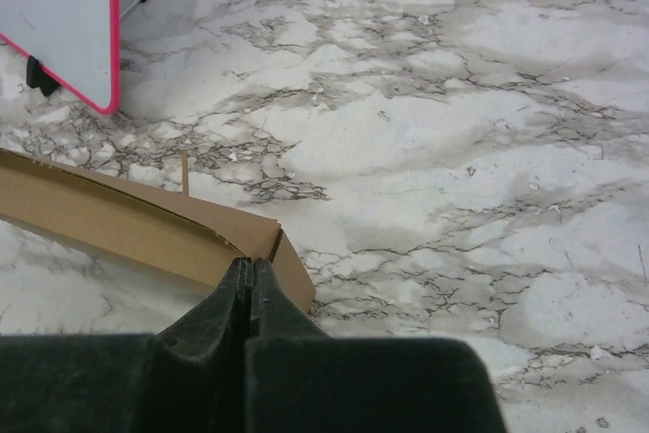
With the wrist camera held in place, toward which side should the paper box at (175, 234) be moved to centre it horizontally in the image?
right
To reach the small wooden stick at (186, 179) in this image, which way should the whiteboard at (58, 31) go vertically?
down
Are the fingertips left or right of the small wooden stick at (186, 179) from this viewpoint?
right
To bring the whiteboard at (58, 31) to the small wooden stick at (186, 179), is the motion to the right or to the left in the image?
right
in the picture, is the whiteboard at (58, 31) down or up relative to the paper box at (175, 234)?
up
